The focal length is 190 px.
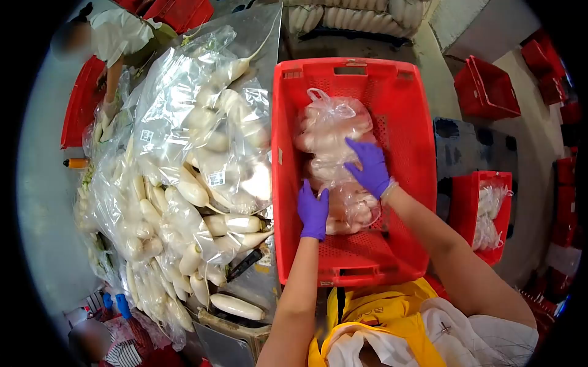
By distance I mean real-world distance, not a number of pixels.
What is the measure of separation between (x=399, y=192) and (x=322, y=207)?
0.657ft

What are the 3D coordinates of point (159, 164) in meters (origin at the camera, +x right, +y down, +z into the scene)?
(-0.453, -0.061, 0.458)

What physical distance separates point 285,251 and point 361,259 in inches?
8.93

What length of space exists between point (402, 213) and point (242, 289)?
21.21 inches

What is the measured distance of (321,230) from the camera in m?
0.45

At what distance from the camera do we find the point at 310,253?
16.25 inches

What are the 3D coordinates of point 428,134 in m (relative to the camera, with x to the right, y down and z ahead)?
(0.338, -0.134, 0.420)

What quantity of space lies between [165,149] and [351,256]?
2.093ft

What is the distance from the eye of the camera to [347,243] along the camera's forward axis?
63.2 centimetres

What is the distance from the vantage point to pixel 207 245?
38.8cm

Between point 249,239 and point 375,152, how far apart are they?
0.39 m

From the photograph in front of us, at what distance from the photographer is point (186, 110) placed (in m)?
0.41

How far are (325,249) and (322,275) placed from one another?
131mm

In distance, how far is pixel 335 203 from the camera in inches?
24.67

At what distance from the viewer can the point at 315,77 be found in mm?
526

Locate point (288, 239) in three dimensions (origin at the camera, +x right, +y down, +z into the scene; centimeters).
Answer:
(-4.4, 16.0, 51.9)

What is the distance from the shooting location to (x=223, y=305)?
49.3 centimetres

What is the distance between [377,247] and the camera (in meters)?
0.58
